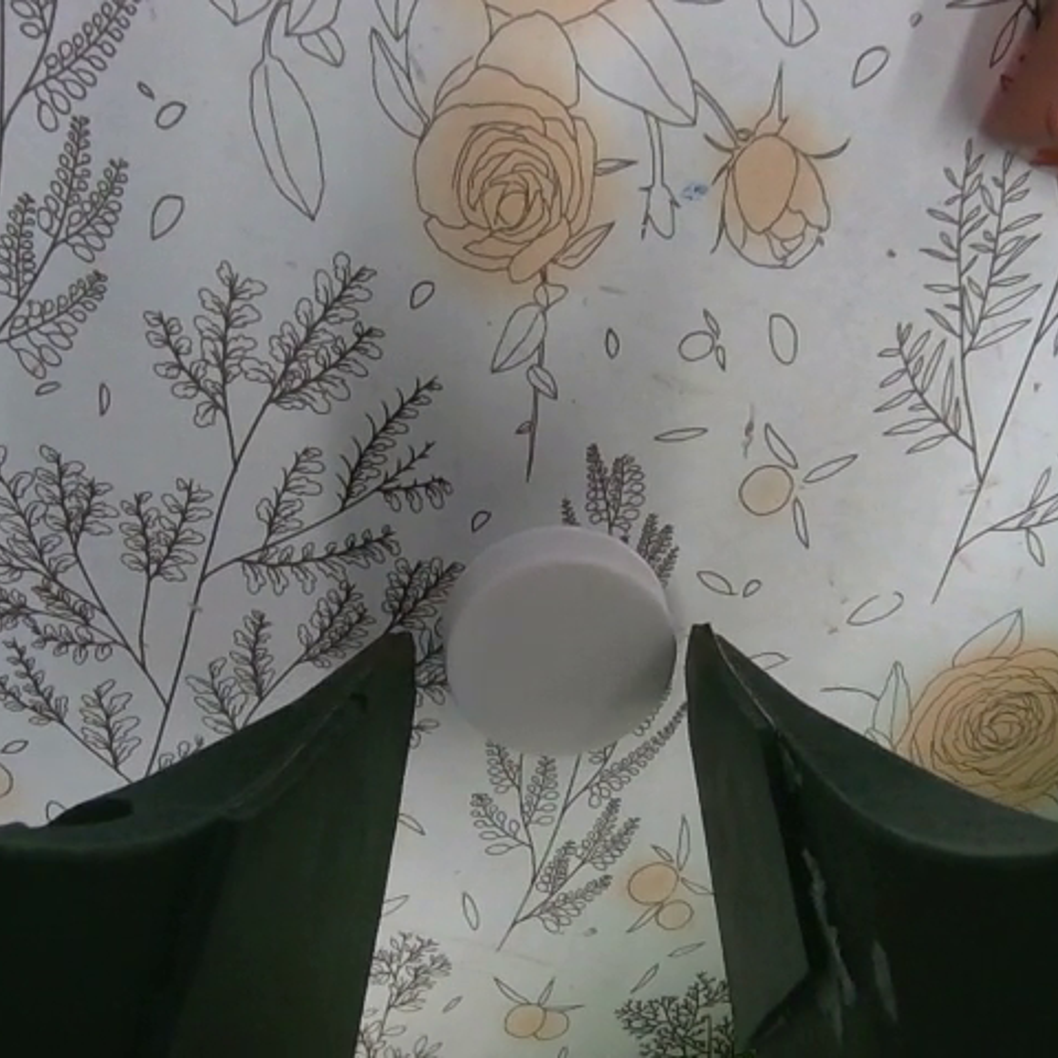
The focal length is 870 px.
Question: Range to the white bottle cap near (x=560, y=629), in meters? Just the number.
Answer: 0.140

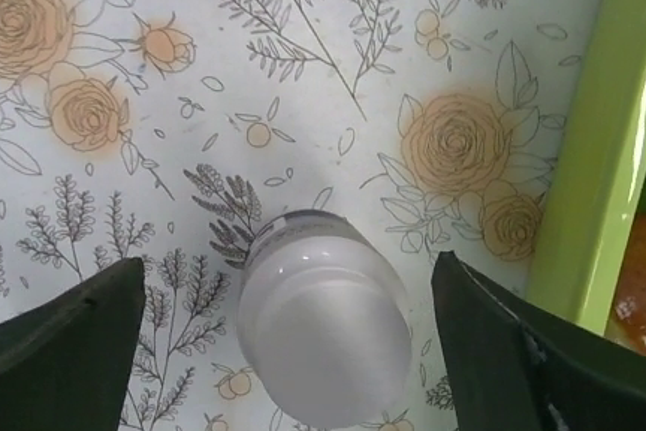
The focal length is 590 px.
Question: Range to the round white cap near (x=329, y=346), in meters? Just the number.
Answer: 0.145

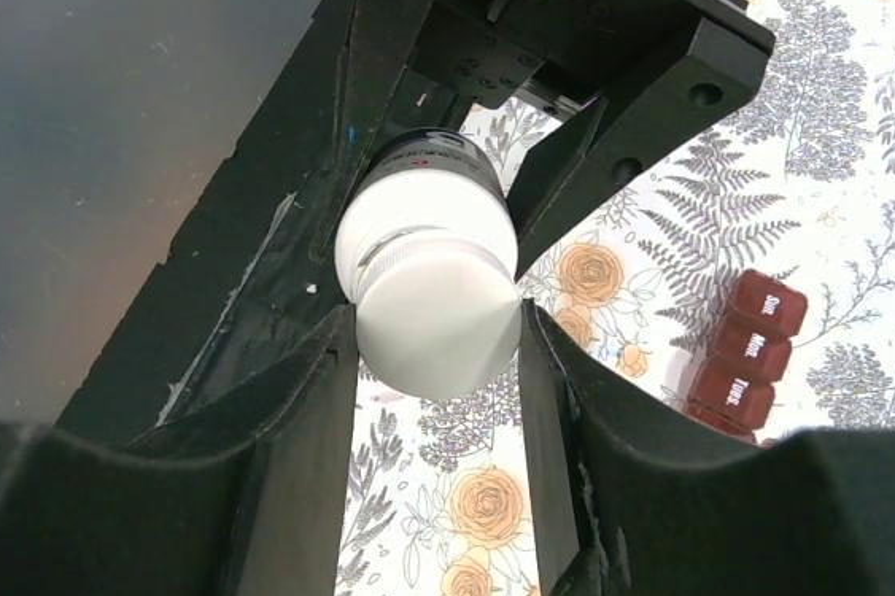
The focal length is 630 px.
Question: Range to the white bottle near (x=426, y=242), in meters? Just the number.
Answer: 0.141

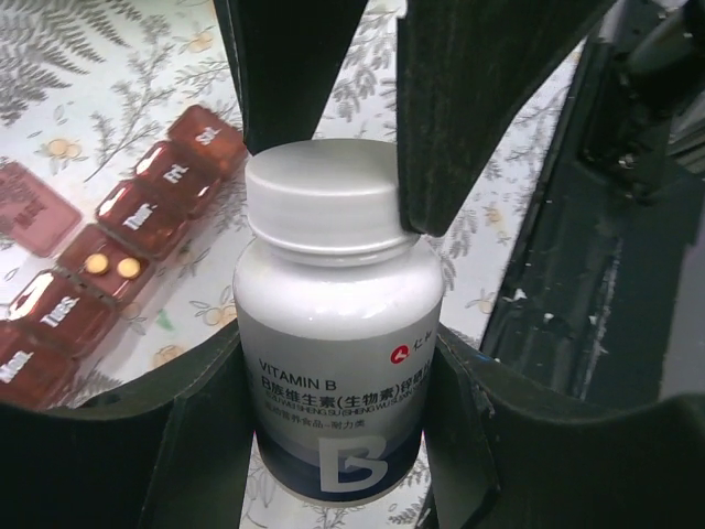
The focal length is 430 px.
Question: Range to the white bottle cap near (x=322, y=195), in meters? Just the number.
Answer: 0.078

